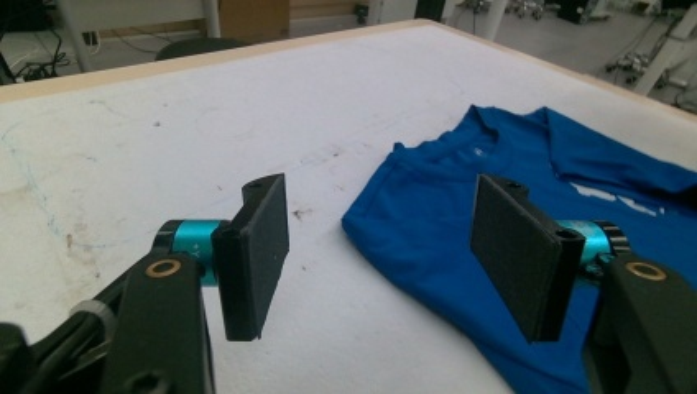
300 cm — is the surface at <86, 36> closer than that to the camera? Yes.
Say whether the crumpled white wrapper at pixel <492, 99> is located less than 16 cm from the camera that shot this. Crumpled white wrapper not visible.
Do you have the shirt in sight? Yes.
